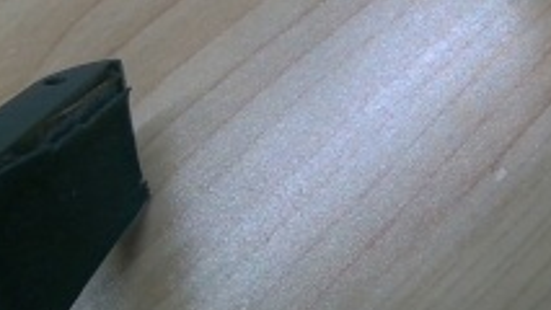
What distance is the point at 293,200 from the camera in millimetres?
102

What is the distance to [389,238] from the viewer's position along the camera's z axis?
9.8 cm

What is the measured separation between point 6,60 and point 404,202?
0.081m

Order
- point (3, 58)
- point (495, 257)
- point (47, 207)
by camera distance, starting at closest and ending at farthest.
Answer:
point (47, 207), point (495, 257), point (3, 58)

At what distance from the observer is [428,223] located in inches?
3.84

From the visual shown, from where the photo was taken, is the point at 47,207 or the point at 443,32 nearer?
the point at 47,207

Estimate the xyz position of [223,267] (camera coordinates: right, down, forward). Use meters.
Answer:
(-0.008, 0.019, 0.100)

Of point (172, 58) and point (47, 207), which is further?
point (172, 58)

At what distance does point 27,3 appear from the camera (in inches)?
4.65

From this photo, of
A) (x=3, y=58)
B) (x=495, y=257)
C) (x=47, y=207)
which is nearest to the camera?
(x=47, y=207)

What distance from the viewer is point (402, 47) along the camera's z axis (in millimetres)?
107

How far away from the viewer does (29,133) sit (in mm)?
71

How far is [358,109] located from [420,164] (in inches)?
0.61

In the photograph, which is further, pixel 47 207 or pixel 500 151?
pixel 500 151

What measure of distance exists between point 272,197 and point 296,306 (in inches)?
0.74

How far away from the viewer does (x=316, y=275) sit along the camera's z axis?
0.098 m

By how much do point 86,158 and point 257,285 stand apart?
0.037 meters

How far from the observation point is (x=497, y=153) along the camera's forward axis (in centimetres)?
9.9

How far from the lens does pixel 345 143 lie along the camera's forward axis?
10.3 centimetres

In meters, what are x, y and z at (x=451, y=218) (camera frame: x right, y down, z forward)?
(0.031, 0.011, 0.097)

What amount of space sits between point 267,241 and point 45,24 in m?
0.062

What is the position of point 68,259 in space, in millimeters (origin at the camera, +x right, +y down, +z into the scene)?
(-25, 13, 76)
